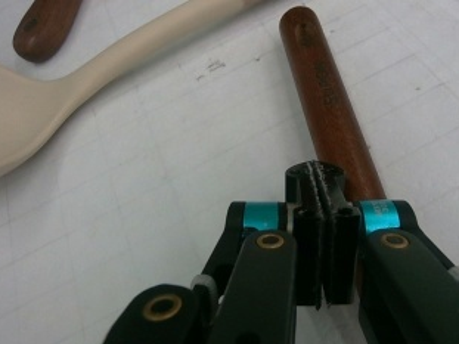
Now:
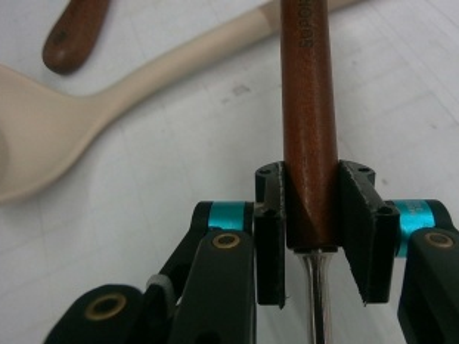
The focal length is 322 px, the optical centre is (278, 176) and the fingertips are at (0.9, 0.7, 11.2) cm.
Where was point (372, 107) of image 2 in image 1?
[351, 73]
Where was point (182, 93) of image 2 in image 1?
[155, 73]
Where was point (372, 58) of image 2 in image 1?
[351, 25]
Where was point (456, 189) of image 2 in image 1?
[444, 151]
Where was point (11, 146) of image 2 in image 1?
out of view
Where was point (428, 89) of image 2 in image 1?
[411, 51]
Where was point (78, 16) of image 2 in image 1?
[50, 3]
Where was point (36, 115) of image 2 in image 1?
[4, 101]
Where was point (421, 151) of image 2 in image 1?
[405, 114]
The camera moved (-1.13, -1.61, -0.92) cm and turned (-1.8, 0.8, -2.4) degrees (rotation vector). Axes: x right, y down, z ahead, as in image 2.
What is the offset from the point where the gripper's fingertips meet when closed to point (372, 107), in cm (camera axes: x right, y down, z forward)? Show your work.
Same point in image 1: (351, 73)
Lens distortion: small
Without the rotation = (351, 73) rotated by (1.8, -0.8, 2.4) degrees = (352, 65)
Shift in y = 65 − 107 = -42 px
Pixels from centre = 65 − 176 = -111 px
Depth = (focal length × move down − pixels from centre × move ahead) ÷ shift = (322 × (-1.61) − (-111) × (-0.92)) ÷ (-42) = (-518.42 − 102.12) ÷ (-42) = -620.54 ÷ (-42) = 14.8 cm
Right of the camera = (x − centre x) × depth ÷ focal length = (372 − 278) × 14.8 ÷ 322 = 4.3 cm
Down from the camera = (y − centre y) × depth ÷ focal length = (107 − 176) × 14.8 ÷ 322 = -3.2 cm
From the fingertips = (right, down, depth) − fingertips = (4.3, -3.2, 14.8) − (0.9, 0.7, 11.2) = (3.4, -3.9, 3.6) cm
Between the fingers? no
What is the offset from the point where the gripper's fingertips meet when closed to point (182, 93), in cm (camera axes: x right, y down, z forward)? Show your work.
Same point in image 1: (155, 73)
Lens distortion: small
Without the rotation = (155, 73) rotated by (1.8, -0.8, 2.4) degrees = (153, 56)
Shift in y = 56 − 93 = -37 px
Pixels from centre = 56 − 176 = -120 px
Depth = (focal length × move down − pixels from centre × move ahead) ÷ shift = (322 × (-1.61) − (-120) × (-0.92)) ÷ (-37) = (-518.42 − 110.4) ÷ (-37) = -628.82 ÷ (-37) = 17.0 cm
Right of the camera = (x − centre x) × depth ÷ focal length = (182 − 278) × 17.0 ÷ 322 = -5.1 cm
Down from the camera = (y − centre y) × depth ÷ focal length = (93 − 176) × 17.0 ÷ 322 = -4.4 cm
From the fingertips = (right, down, depth) − fingertips = (-5.1, -4.4, 17.0) − (0.9, 0.7, 11.2) = (-6.0, -5.1, 5.8) cm
Between the fingers? no
